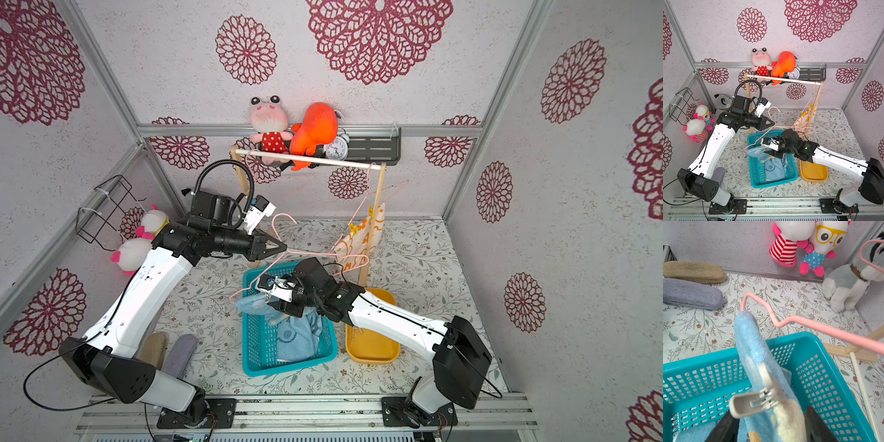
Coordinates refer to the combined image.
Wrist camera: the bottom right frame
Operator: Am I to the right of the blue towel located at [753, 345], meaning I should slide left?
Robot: Yes
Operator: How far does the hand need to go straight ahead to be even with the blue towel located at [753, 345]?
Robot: 6.2 centimeters
